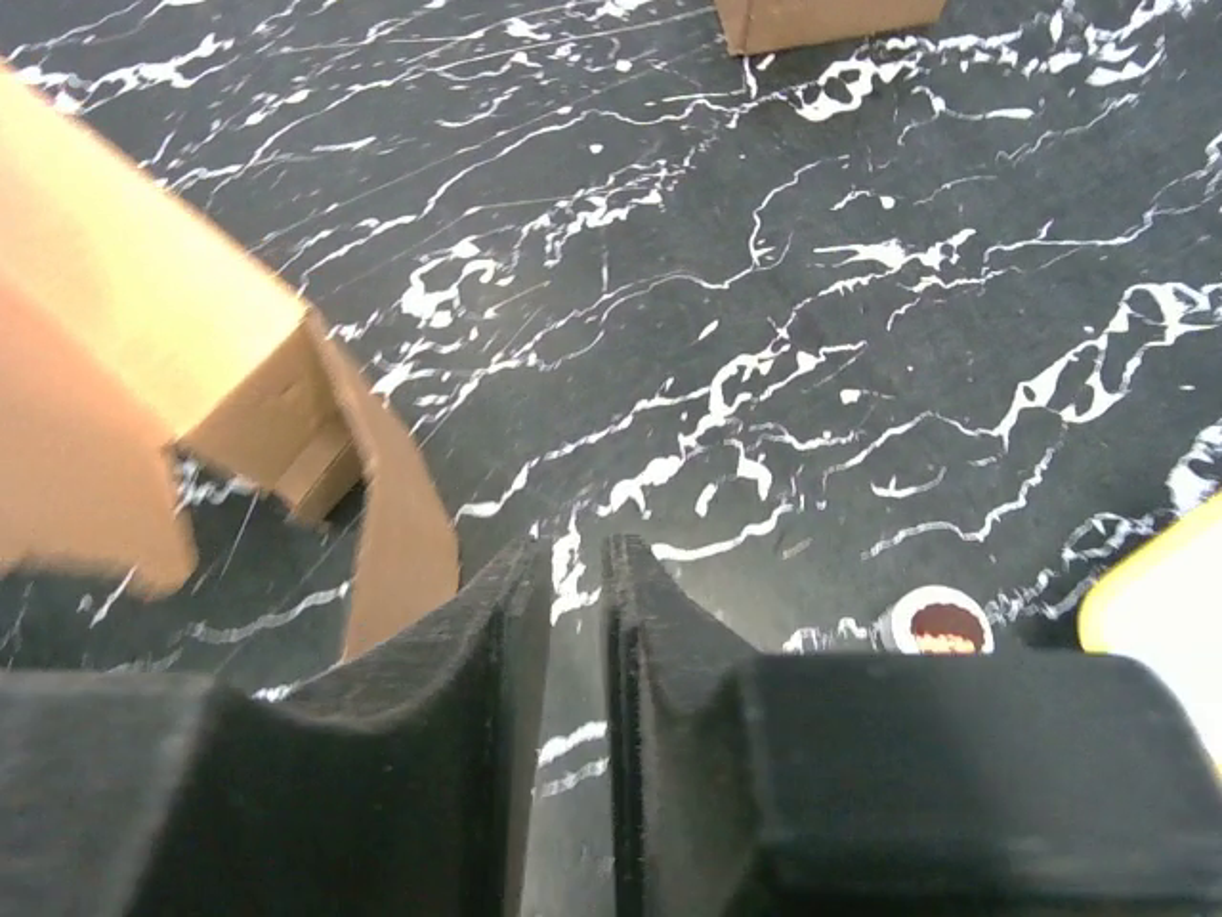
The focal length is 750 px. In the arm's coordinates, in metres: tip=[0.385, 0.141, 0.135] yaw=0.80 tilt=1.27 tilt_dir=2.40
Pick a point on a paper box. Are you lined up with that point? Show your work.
Paper box: at (153, 344)
Going straight down, the gripper lands at: (604, 644)
Gap right in the image ≈ -0.117 m
Gap up in the image ≈ 0.066 m
Image right, in the arm's axes = (cos(yaw), sin(yaw)) = (cos(0.80), sin(0.80)) = (0.697, 0.717)
Image up, in the arm's axes = (-sin(yaw), cos(yaw)) = (-0.717, 0.697)
Move = gap right * image right + gap up * image up = -0.117 * (0.697, 0.717) + 0.066 * (-0.717, 0.697) = (-0.129, -0.038) m
New position = tip + move = (0.385, 0.141) + (-0.129, -0.038) = (0.256, 0.103) m
Length of the move = sqrt((-0.129)^2 + (-0.038)^2) = 0.134 m
Lined up (within 0.02 m)? 0.134 >= 0.02, so no
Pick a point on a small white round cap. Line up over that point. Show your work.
Small white round cap: at (936, 621)
Going straight down, the gripper lands at: (604, 644)
Gap right in the image ≈ 0.107 m
Gap up in the image ≈ 0.002 m
Image right, in the arm's axes = (cos(yaw), sin(yaw)) = (cos(0.80), sin(0.80)) = (0.697, 0.717)
Image up, in the arm's axes = (-sin(yaw), cos(yaw)) = (-0.717, 0.697)
Move = gap right * image right + gap up * image up = 0.107 * (0.697, 0.717) + 0.002 * (-0.717, 0.697) = (0.073, 0.078) m
New position = tip + move = (0.385, 0.141) + (0.073, 0.078) = (0.458, 0.219) m
Length of the move = sqrt(0.073^2 + 0.078^2) = 0.107 m
Lined up already (within 0.02 m)? 0.107 >= 0.02, so no
